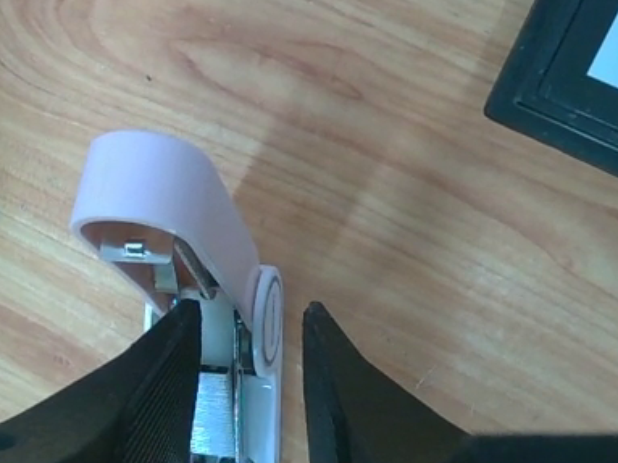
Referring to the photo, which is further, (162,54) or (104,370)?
(162,54)

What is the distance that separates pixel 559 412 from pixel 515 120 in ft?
0.242

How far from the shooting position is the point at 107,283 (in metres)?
0.182

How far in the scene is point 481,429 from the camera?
17.3 centimetres

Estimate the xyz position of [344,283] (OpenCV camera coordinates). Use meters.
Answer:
(0.009, 0.013, 0.172)

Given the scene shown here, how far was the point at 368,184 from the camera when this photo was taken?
16.8 cm

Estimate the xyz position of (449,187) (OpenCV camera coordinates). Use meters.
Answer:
(0.033, -0.010, 0.166)

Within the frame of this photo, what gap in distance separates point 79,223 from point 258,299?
0.054m

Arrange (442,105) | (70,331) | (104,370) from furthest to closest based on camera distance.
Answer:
(70,331), (442,105), (104,370)

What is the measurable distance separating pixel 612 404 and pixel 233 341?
3.58 inches

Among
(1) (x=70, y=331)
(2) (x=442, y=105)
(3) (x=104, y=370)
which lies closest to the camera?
(3) (x=104, y=370)

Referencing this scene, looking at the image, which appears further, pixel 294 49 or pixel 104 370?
pixel 294 49

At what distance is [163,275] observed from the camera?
0.411ft

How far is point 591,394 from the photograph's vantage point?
0.168 metres

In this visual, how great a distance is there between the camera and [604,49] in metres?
0.138

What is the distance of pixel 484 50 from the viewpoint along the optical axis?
16.0 cm

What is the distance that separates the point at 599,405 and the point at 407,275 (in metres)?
0.055

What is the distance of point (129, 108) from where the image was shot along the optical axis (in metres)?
0.174

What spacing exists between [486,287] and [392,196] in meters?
0.031

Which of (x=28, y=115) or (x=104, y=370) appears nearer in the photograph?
(x=104, y=370)

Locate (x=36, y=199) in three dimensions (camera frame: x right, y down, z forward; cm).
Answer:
(-7.3, -0.9, 18.1)

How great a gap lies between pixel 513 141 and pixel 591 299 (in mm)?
41

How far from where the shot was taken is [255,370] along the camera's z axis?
0.156m
